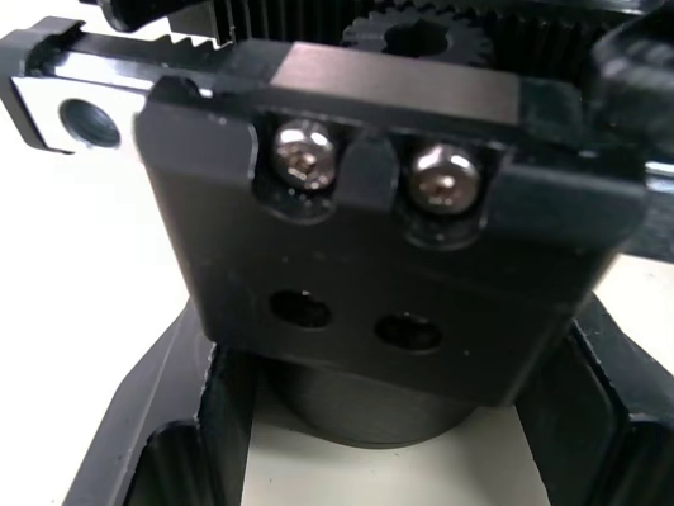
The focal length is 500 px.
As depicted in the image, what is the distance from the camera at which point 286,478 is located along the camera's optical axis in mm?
82

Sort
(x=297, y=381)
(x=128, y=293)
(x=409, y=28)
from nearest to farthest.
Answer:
(x=409, y=28) → (x=297, y=381) → (x=128, y=293)

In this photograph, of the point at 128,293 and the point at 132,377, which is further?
the point at 128,293

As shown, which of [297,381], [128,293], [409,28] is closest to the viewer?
[409,28]

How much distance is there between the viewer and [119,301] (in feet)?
0.33

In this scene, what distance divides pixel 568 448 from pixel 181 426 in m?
0.05

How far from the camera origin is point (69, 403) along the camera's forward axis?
3.41 inches

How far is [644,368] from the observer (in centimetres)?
6.1

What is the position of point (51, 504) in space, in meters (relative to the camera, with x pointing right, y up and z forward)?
(-0.044, -0.039, 0.077)

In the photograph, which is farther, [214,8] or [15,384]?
[15,384]

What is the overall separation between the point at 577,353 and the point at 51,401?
0.277ft

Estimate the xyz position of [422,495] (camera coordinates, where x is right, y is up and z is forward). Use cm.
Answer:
(1.4, -3.9, 8.0)

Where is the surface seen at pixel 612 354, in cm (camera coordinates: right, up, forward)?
(3.5, -1.3, 6.2)

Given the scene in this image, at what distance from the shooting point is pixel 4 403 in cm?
8.6

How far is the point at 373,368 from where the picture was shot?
0.179 ft

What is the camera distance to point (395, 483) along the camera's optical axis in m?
0.08

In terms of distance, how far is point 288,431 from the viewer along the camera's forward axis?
0.09 metres

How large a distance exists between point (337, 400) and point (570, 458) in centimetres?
3.2

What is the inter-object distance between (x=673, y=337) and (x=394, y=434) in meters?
0.06

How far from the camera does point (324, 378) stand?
0.07 meters

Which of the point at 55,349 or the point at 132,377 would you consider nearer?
the point at 132,377

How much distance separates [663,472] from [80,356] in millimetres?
91

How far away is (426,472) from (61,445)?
60 mm
